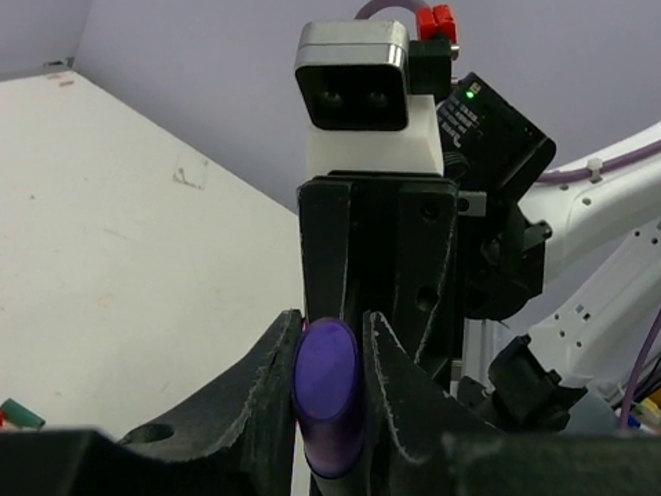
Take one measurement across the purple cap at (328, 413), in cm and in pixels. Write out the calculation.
Actual span ≈ 3.6 cm
Edges: (323, 318), (333, 477)
Span in pixels = √((333 - 323)² + (477 - 318)²) = 159 px
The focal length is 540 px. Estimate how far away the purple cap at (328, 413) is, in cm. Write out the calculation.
Distance from the camera = focal length × actual span / span in pixels = 540 × 3.6 / 159 = 12.2 cm
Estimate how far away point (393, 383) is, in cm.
9.3
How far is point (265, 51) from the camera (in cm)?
79.8
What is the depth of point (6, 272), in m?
0.473
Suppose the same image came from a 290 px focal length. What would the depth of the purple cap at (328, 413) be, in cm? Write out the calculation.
Distance from the camera = focal length × actual span / span in pixels = 290 × 3.6 / 159 = 6.6 cm
